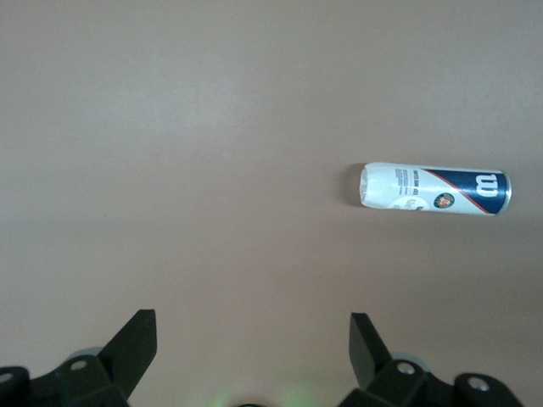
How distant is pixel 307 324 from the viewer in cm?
64.0

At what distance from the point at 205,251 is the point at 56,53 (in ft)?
1.43

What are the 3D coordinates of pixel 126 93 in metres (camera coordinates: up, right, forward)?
(0.199, -0.259, 0.573)

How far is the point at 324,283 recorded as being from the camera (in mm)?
619

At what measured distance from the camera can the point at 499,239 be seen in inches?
22.71

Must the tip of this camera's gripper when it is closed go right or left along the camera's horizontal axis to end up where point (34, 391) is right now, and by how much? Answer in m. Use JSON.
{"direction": "left", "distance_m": 0.063}

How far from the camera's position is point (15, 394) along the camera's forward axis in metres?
0.09

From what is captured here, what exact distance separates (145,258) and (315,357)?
389 mm

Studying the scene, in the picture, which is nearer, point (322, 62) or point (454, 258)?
point (322, 62)

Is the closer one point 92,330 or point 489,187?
point 489,187

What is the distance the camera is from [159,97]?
0.57 m

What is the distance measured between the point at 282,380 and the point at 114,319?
36.8cm

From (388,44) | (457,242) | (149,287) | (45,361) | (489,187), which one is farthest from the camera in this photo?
(45,361)

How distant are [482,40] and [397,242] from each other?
35.3cm

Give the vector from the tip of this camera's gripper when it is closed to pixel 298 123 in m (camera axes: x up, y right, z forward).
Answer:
(0.205, 0.051, 0.398)

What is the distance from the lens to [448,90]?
1.746 feet

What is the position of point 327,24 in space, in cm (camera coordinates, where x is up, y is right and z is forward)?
(29.5, 8.6, 52.5)

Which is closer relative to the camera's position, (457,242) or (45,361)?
(457,242)

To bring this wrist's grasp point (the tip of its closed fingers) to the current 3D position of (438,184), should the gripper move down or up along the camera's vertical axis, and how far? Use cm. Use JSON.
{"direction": "up", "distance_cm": 9.7}

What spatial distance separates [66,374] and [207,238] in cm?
52.2

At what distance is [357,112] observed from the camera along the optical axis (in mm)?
550

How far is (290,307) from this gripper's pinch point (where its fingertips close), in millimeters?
491

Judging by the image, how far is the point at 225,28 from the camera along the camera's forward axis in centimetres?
53.8

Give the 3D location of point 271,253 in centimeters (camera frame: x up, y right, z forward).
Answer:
(-8.7, -0.6, 61.5)

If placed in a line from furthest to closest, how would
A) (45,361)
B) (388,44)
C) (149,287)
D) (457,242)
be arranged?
(45,361) > (149,287) > (457,242) > (388,44)

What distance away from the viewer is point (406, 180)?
0.50m

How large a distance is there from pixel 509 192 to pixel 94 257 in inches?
28.94
